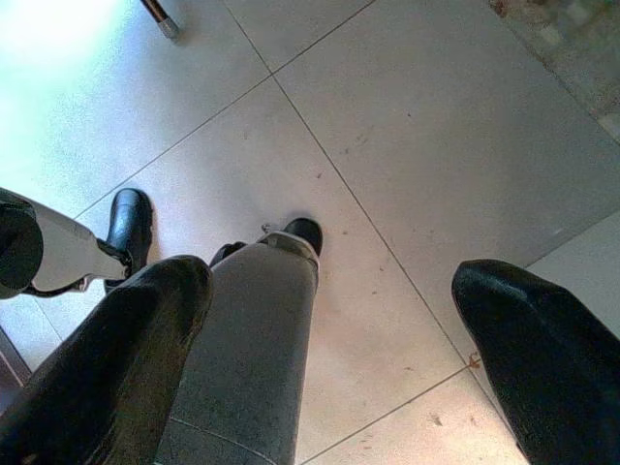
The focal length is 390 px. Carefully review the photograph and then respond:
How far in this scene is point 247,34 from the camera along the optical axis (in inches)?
24.34

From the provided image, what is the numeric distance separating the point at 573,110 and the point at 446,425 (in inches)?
20.61

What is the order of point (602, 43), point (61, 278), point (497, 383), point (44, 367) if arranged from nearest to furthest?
1. point (44, 367)
2. point (497, 383)
3. point (61, 278)
4. point (602, 43)

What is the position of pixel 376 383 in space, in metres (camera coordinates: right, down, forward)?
(0.111, 0.254, 0.645)

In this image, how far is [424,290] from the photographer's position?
2.042 ft

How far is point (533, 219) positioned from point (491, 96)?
0.198 metres

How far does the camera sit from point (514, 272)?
83 millimetres

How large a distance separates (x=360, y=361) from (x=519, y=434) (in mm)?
595

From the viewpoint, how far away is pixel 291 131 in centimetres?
62.4

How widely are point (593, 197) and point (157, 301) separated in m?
0.688

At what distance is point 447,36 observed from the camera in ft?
1.933

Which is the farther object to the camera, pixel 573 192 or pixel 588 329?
pixel 573 192

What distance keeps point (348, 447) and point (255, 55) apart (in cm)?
64.9

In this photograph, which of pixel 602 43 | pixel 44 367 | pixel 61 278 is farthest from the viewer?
pixel 602 43

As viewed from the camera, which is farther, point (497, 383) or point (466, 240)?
point (466, 240)

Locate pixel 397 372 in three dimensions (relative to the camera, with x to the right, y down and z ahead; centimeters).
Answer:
(14.4, 23.5, 64.1)

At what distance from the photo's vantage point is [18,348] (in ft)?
2.300

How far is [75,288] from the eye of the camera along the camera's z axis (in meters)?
0.470

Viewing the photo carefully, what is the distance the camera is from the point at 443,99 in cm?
59.7

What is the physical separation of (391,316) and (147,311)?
596 mm

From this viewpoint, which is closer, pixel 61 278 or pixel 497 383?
pixel 497 383

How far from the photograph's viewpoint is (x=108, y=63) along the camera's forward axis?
0.646 metres

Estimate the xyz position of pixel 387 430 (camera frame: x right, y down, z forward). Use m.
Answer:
(0.127, 0.328, 0.637)
